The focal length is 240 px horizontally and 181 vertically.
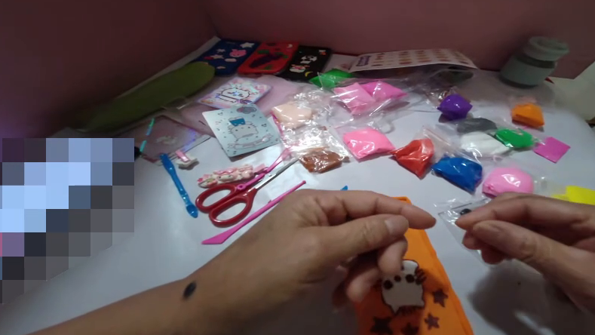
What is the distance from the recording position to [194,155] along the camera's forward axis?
0.311m

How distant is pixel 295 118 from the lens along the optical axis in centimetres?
32.4

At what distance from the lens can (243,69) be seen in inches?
16.12

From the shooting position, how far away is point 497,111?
0.300 metres

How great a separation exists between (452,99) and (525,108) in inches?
4.65

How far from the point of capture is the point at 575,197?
0.671ft

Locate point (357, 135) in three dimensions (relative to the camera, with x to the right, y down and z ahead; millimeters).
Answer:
(76, -53, 300)

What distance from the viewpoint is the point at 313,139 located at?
0.299m

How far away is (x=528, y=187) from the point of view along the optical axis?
20.4 centimetres

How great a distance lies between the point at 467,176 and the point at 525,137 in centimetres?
14.3

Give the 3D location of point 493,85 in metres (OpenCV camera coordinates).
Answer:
(0.353, -0.191, 0.337)

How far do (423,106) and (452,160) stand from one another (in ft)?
0.461

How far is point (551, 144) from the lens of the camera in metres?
0.255

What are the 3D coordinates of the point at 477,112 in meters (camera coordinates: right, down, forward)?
(0.277, -0.107, 0.305)

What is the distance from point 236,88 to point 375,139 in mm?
228

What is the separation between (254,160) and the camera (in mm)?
296

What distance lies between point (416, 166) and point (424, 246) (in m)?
0.102
